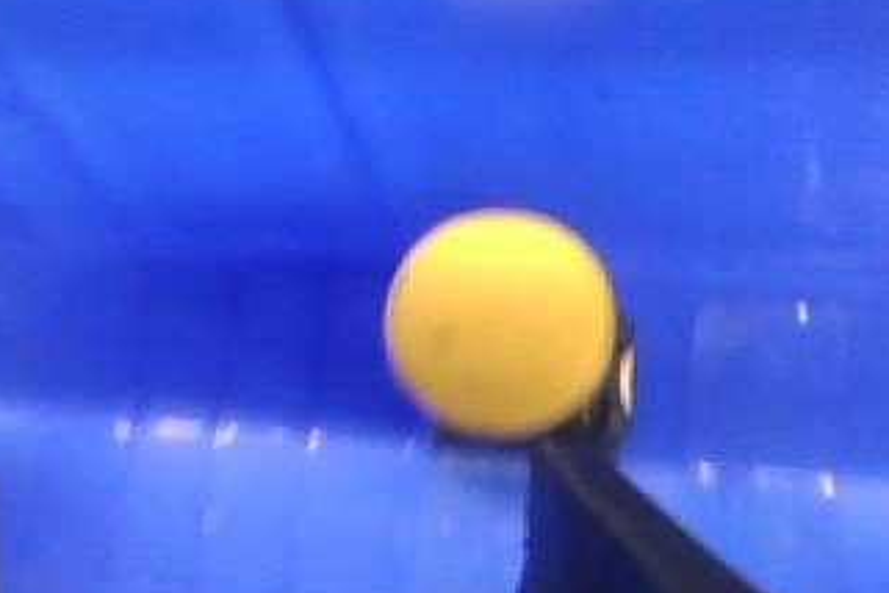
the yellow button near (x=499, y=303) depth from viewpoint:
21.9 centimetres
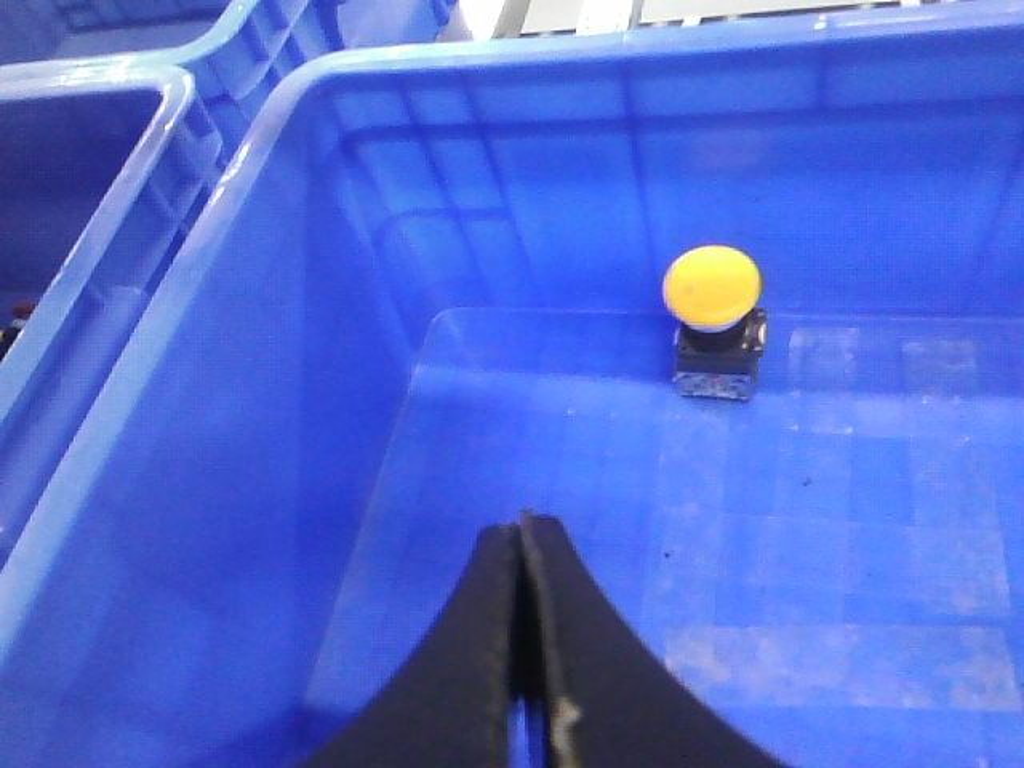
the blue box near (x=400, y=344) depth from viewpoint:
39.9 centimetres
